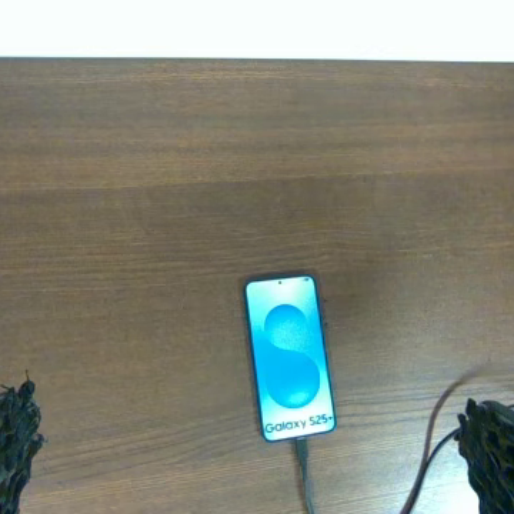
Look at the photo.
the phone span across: 7.5 centimeters
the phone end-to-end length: 15.8 centimeters
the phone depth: 47.6 centimeters
